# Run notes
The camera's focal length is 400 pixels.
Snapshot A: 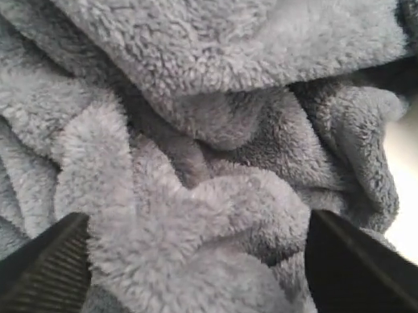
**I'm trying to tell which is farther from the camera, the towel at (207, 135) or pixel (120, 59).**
The towel at (207, 135).

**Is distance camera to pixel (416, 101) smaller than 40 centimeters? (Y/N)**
Y.

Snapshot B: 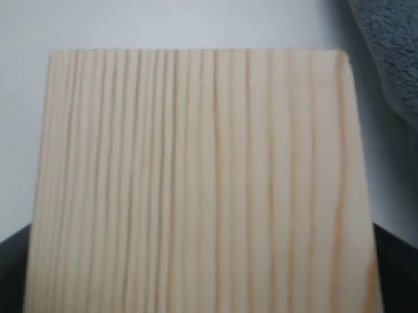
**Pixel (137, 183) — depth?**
7.5 centimeters.

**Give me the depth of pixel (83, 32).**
18.8 centimeters.

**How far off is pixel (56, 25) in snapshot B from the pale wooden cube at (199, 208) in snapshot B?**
15.4 centimeters.

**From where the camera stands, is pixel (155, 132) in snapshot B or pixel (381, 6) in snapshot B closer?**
Pixel (155, 132) in snapshot B.

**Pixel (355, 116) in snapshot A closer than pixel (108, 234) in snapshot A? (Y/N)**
N.

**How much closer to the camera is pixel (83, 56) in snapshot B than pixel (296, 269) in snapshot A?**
7.5 centimeters.

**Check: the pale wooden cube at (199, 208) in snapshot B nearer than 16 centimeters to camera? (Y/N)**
Y.

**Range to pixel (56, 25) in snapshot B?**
18.9 centimeters.

